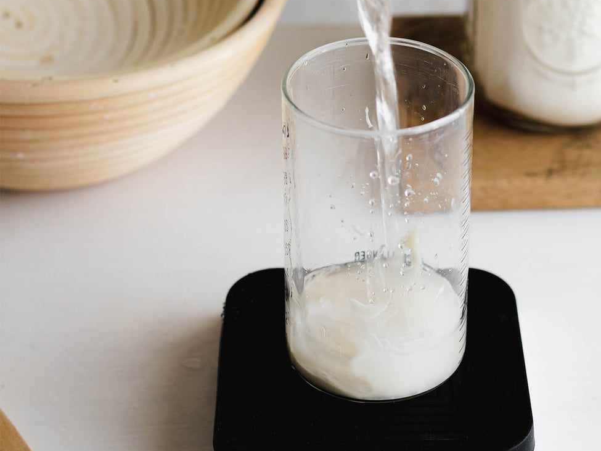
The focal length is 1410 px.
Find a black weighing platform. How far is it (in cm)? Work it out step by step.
Position in the image: (368, 428)
Opposite edges: (217, 390), (528, 400)
Size in the image = √((528 − 217)² + (400 − 390)²) = 311 px
Physical size ≈ 10.5 cm
Depth = focal length × physical size ÷ size in the image = 1410 × 10.5 ÷ 311 = 47.6 cm
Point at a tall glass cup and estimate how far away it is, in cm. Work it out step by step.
Position in the image: (377, 219)
Opposite edges: (365, 42), (374, 397)
Size in the image = √((374 − 365)² + (397 − 42)²) = 355 px
Physical size ≈ 11.6 cm
Depth = focal length × physical size ÷ size in the image = 1410 × 11.6 ÷ 355 = 46.1 cm
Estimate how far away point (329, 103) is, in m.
0.475
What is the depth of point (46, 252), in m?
0.598
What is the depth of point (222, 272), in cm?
58.9
